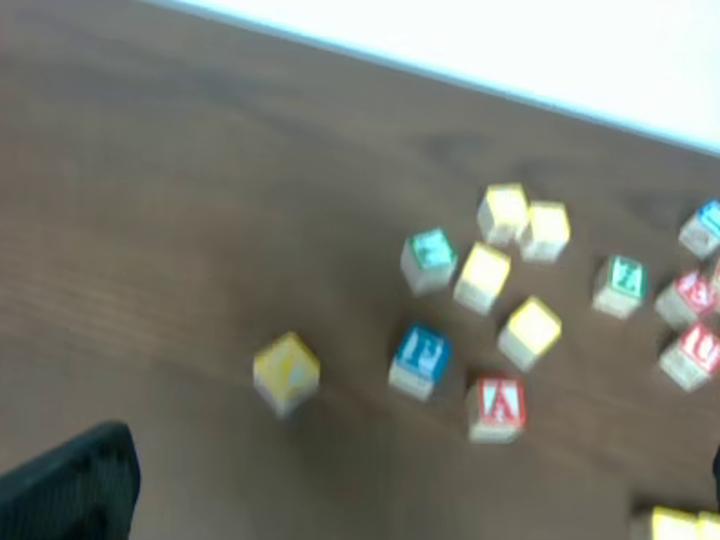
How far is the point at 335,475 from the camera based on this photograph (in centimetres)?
36.9

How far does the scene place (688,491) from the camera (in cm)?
38.3

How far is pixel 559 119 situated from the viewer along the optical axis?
22.16 inches

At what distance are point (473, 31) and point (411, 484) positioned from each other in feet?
1.303

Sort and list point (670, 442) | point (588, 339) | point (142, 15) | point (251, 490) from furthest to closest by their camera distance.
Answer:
point (142, 15), point (588, 339), point (670, 442), point (251, 490)

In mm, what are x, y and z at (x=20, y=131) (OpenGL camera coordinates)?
(-261, 108, -481)

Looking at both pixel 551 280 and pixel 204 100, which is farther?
pixel 204 100

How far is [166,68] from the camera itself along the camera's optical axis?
0.536 metres

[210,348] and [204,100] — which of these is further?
[204,100]

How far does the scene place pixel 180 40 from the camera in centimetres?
55.7

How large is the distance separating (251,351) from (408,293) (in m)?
0.119

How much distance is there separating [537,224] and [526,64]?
191 millimetres

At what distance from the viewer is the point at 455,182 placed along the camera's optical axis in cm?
50.3

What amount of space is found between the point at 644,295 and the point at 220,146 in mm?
369

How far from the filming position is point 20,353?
0.390 meters

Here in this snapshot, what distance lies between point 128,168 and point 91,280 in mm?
101

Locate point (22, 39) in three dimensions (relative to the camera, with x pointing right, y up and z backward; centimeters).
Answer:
(-29.0, 20.1, -53.3)

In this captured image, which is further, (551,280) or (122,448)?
(551,280)

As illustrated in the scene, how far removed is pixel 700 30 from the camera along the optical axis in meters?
0.475

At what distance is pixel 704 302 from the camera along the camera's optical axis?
431 mm

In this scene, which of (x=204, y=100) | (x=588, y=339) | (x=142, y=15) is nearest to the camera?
(x=588, y=339)

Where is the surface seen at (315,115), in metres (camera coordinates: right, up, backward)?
(-0.038, 0.137, -0.526)

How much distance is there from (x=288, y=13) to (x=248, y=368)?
1.158ft
